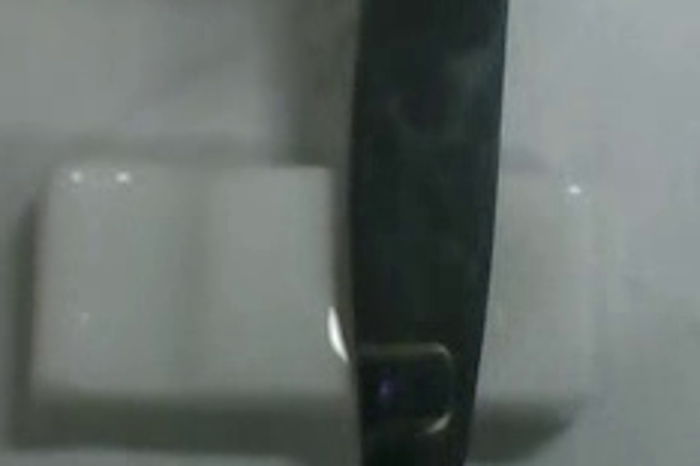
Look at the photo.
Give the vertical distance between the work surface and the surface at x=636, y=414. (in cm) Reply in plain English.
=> It's 0.0 centimeters up.
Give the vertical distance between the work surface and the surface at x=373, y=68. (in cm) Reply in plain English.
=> It's 2.0 centimeters up.
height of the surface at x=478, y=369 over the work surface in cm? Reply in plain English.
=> It's 1.7 centimeters up.
